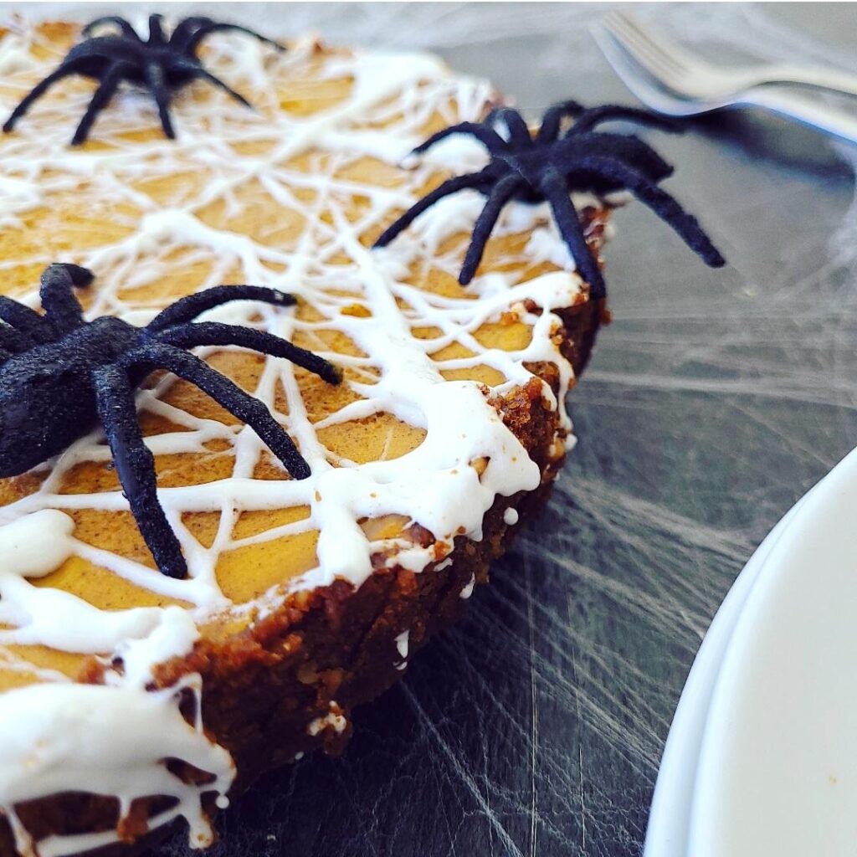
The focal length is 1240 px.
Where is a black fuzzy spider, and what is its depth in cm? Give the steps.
Pixel: (562, 176)
Edges: (416, 152), (670, 173)
Size in the image = √((670 - 416)² + (173 - 152)²) = 255 px
Actual size ≈ 5.0 cm
Depth = focal length · actual size / size in the image = 1240 · 5.0 / 255 = 24.3 cm
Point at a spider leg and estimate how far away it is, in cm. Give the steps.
Pixel: (135, 467)
Edges: (103, 366), (173, 577)
Size in the image = √((173 - 103)² + (577 - 366)²) = 222 px
Actual size ≈ 3.3 cm
Depth = focal length · actual size / size in the image = 1240 · 3.3 / 222 = 18.4 cm
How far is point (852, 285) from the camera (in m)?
0.30
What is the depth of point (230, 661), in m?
0.18
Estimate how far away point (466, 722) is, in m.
0.22
